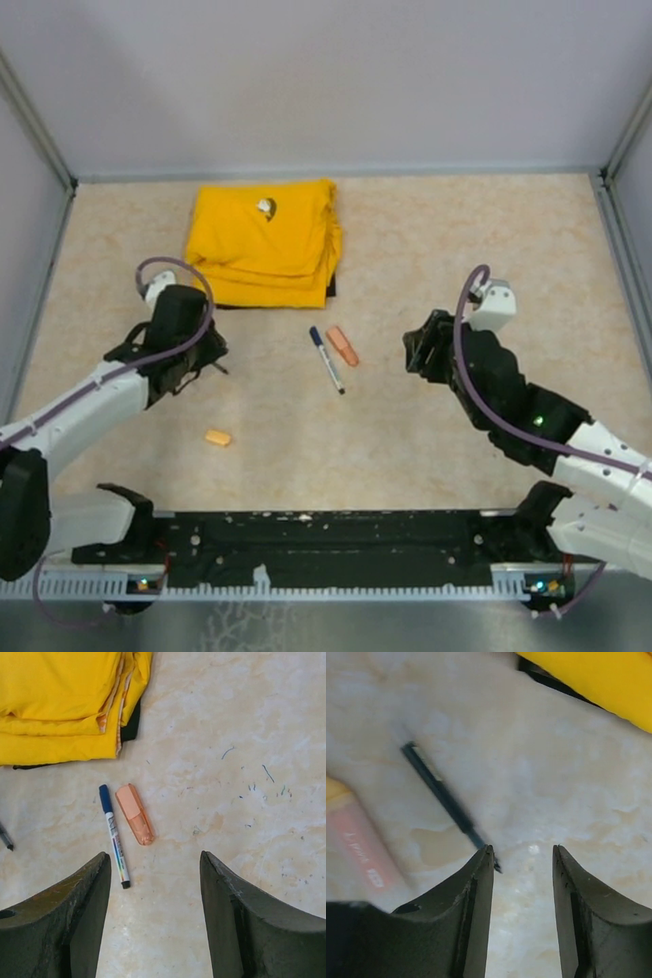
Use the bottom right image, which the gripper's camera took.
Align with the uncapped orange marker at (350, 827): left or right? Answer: For the uncapped orange marker at (350, 827), it's left.
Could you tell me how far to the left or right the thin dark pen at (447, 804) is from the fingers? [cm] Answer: Close to 5.0 cm to the left.
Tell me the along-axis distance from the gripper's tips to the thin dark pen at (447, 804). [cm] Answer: Around 4.8 cm to go.
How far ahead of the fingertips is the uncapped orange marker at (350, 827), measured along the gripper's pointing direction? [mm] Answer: About 22 mm.
